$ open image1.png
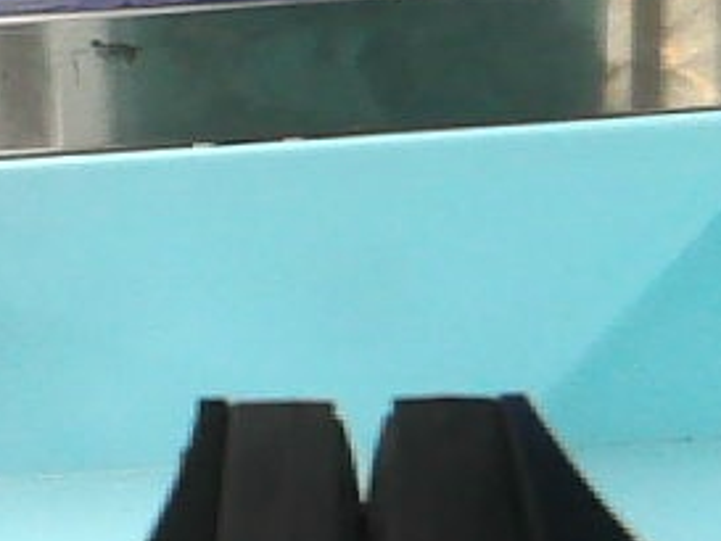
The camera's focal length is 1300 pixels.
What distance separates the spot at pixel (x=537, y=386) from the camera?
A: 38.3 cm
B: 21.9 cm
A
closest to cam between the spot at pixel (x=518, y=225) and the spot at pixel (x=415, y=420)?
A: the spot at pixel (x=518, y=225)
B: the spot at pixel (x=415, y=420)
B
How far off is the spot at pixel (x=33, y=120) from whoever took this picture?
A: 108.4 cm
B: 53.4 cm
B
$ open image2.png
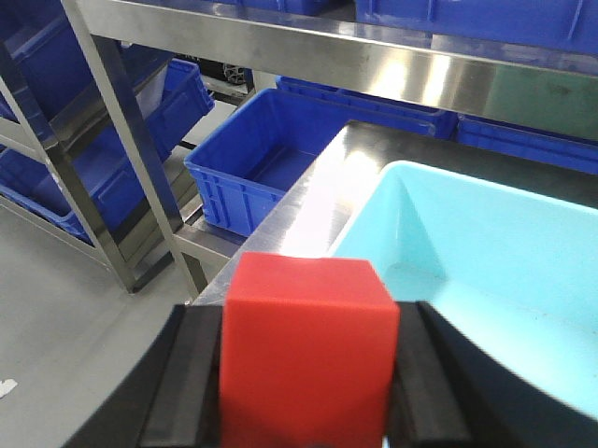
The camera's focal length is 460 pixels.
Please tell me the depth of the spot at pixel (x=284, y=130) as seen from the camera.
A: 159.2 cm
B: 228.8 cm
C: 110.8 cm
C
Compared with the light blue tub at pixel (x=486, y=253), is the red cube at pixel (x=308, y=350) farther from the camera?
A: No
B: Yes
A
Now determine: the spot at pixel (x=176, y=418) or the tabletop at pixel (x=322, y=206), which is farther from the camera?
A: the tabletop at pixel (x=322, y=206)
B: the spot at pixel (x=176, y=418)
A
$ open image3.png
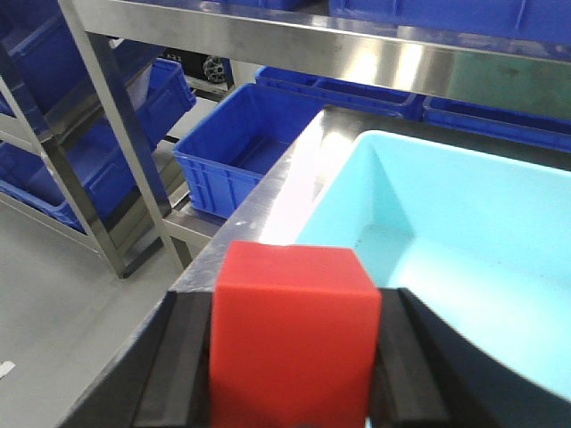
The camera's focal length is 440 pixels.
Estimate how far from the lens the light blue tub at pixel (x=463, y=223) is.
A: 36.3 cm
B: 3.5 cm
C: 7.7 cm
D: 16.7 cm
A
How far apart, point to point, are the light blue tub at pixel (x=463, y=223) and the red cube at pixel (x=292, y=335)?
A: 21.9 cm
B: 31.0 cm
B
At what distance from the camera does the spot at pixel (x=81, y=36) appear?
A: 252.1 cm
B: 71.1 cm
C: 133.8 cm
B
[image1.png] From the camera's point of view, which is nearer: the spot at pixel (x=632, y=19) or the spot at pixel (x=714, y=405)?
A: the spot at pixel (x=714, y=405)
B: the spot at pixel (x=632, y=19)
A
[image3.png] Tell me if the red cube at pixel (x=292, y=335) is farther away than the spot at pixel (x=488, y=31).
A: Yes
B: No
B
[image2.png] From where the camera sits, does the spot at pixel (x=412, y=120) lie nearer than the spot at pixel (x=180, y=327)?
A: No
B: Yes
A
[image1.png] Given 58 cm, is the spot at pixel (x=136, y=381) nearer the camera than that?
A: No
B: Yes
B
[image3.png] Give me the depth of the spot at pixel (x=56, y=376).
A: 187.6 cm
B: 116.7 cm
B
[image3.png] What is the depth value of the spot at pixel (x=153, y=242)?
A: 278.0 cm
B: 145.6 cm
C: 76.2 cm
B
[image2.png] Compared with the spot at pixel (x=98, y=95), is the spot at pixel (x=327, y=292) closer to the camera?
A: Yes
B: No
A
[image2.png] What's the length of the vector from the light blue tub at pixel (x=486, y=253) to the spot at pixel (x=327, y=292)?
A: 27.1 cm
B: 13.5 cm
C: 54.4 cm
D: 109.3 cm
A
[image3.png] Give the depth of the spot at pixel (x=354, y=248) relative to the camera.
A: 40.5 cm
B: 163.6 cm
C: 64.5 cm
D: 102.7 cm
A
